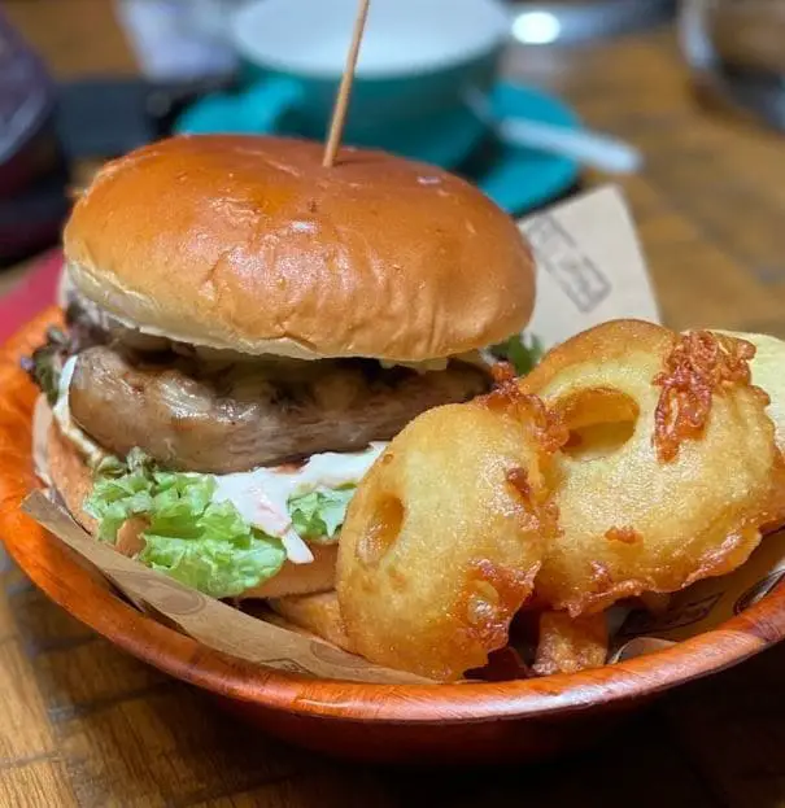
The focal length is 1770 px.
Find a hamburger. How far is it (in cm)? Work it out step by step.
Location: (264, 345)
Opposite edges: (65, 505), (466, 182)
Apparent span = √((466 − 65)² + (505 − 182)²) = 515 px
Physical span ≈ 12.4 cm
Distance = focal length × physical span ÷ apparent span = 1770 × 12.4 ÷ 515 = 42.6 cm
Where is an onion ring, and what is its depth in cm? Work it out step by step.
Location: (653, 463)
Opposite edges: (629, 595), (676, 333)
Apparent span = √((676 − 629)² + (595 − 333)²) = 266 px
Physical span ≈ 5.7 cm
Distance = focal length × physical span ÷ apparent span = 1770 × 5.7 ÷ 266 = 37.9 cm
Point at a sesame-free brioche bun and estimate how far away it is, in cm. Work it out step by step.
Location: (297, 252)
Opposite edges: (68, 225), (531, 279)
Apparent span = √((531 − 68)² + (279 − 225)²) = 466 px
Physical span ≈ 11.1 cm
Distance = focal length × physical span ÷ apparent span = 1770 × 11.1 ÷ 466 = 42.2 cm
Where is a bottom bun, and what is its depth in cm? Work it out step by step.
Location: (130, 540)
Opposite edges: (49, 472), (330, 589)
Apparent span = √((330 − 49)² + (589 − 472)²) = 304 px
Physical span ≈ 7.3 cm
Distance = focal length × physical span ÷ apparent span = 1770 × 7.3 ÷ 304 = 42.5 cm
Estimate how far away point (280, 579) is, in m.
0.420
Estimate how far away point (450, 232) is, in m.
0.431
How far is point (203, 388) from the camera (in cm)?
43.3
